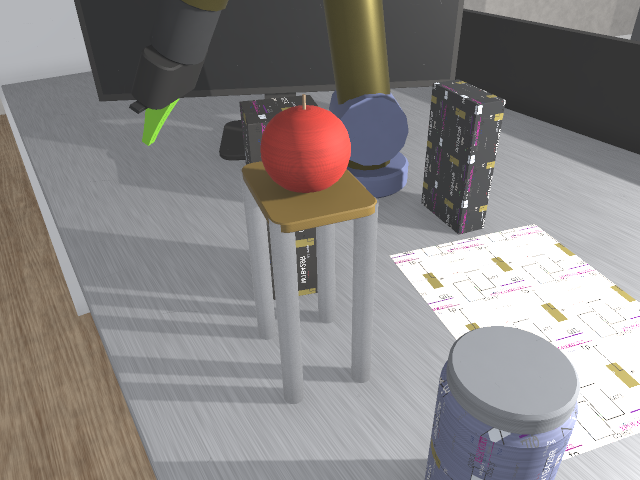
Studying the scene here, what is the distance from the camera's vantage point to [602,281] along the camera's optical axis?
58.7cm

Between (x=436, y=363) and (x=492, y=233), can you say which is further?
(x=492, y=233)

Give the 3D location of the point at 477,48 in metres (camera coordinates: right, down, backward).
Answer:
(0.326, -0.396, -1.086)

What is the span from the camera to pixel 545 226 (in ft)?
2.256

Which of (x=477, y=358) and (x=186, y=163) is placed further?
(x=186, y=163)

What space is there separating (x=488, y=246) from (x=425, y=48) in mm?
407

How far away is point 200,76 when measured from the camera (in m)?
0.880

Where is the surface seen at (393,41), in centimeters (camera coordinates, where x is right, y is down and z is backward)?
(12.2, -33.1, -87.5)

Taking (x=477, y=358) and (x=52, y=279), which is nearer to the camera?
(x=477, y=358)

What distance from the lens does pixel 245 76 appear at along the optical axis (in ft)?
2.908

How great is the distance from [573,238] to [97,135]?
0.833 meters

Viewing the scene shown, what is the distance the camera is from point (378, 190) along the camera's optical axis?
0.750 m

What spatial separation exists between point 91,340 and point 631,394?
1493 mm

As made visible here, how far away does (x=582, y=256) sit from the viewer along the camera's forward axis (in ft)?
2.064

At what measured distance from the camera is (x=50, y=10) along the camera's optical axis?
4.159 feet

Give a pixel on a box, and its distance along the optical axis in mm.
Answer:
(461, 153), 629 mm

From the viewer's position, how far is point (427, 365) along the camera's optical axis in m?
0.488

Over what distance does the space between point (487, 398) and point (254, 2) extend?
739mm
